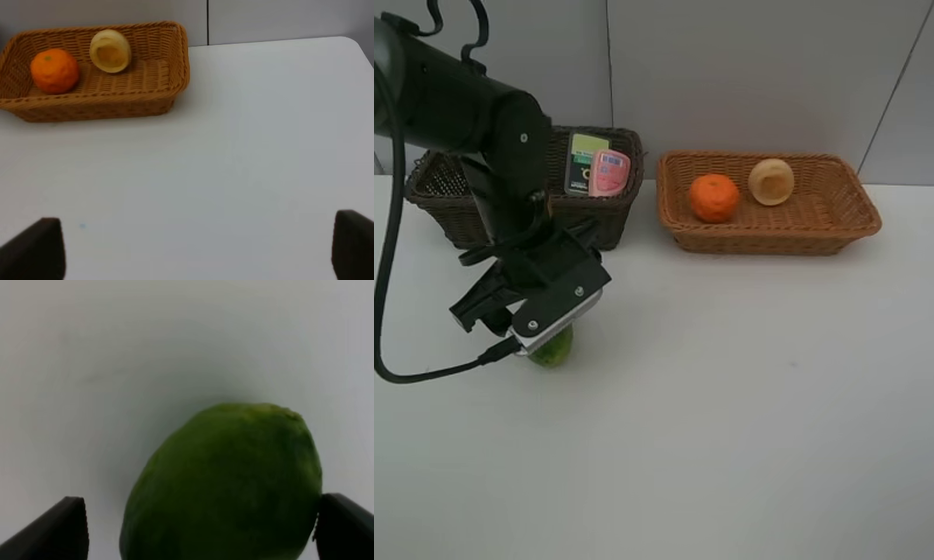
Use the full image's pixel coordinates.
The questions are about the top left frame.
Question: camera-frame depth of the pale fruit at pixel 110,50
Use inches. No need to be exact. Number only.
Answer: 23

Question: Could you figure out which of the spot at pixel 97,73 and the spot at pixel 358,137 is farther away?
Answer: spot at pixel 97,73

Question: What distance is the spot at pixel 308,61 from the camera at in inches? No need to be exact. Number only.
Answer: 24

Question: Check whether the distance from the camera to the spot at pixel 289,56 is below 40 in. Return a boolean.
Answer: True

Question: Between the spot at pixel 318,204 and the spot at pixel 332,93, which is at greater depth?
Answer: spot at pixel 332,93

